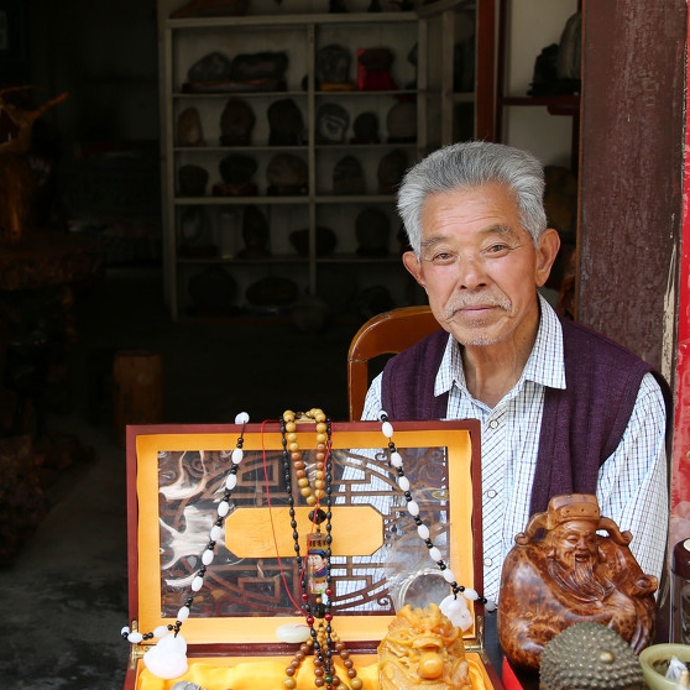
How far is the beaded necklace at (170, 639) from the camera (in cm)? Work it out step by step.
Edges: (240, 431), (169, 678)
True size ~ 29.4 cm
Apparent size = sqrt((240 - 169)**2 + (678 - 431)**2) = 257 px
Focal length ~ 1060 px
Distance from the camera = focal length * true size / apparent size = 1060 * 29.4 / 257 = 121.3 cm
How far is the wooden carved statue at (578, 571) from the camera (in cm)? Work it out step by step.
Edges: (537, 513), (537, 670)
True size ~ 17.2 cm
Apparent size = 670 - 513 = 157 px
Distance from the camera = focal length * true size / apparent size = 1060 * 17.2 / 157 = 116.1 cm
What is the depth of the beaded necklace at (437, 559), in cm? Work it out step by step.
Edges: (381, 411), (480, 601)
True size ~ 25.0 cm
Apparent size = sqrt((480 - 381)**2 + (601 - 411)**2) = 214 px
Distance from the camera = focal length * true size / apparent size = 1060 * 25.0 / 214 = 123.8 cm
